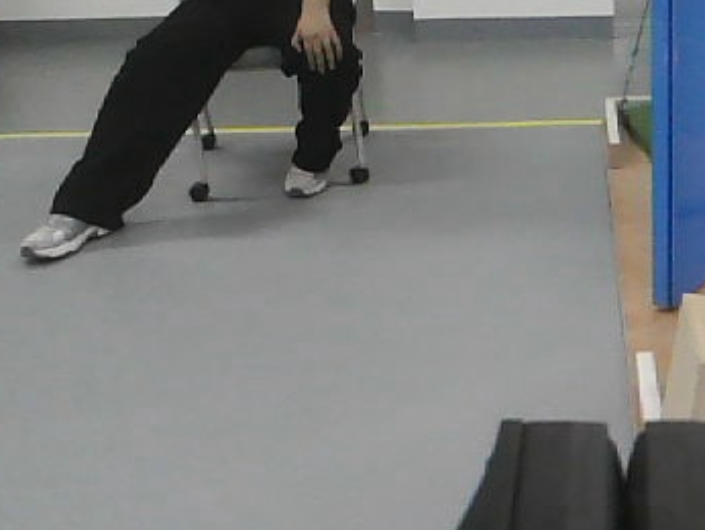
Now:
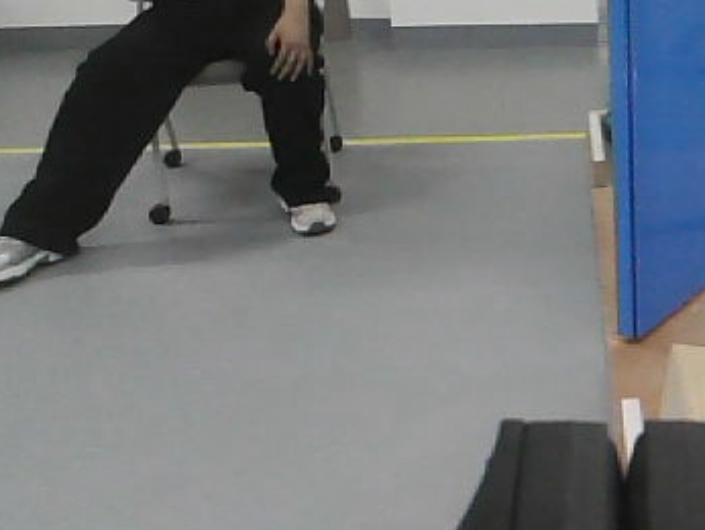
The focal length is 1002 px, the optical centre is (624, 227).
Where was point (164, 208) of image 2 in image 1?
[202, 187]
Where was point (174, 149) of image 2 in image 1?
[209, 133]
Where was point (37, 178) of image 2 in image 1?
[85, 158]
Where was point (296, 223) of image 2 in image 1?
[329, 200]
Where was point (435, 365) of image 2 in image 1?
[463, 326]
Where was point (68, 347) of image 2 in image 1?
[122, 309]
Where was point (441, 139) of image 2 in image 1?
[463, 124]
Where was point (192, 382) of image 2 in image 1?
[239, 339]
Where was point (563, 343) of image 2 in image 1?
[582, 307]
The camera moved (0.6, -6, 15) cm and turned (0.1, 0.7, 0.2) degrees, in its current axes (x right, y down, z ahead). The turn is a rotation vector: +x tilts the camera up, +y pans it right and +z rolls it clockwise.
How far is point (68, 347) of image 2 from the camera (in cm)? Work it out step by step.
In image 1: (122, 309)
Lens distortion: small
Corrected for the turn = (122, 309) rotated by (-0.1, -0.7, -0.2) degrees = (107, 313)
Parallax in x = 107 − 68 = 39 px
Pixels from centre = 107 − 624 = -517 px
Depth = (focal length × move right − pixels from centre × move ahead) ÷ parallax = (1002 × 0.6 − (-517) × 15) ÷ 39 = (601.2 − (-7755)) ÷ 39 = 8356.2 ÷ 39 = 214.3 cm
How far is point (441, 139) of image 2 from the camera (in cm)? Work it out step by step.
In image 1: (463, 124)
Lens distortion: small
Corrected for the turn = (463, 124) rotated by (-0.1, -0.7, -0.2) degrees = (450, 126)
Parallax in y = 126 − 139 = -13 px
Pixels from centre = 126 − 227 = -101 px
Depth = (focal length × move down − pixels from centre × move ahead) ÷ parallax = (1002 × (-6) − (-101) × 15) ÷ (-13) = (-6012 − (-1515)) ÷ (-13) = -4497 ÷ (-13) = 345.9 cm
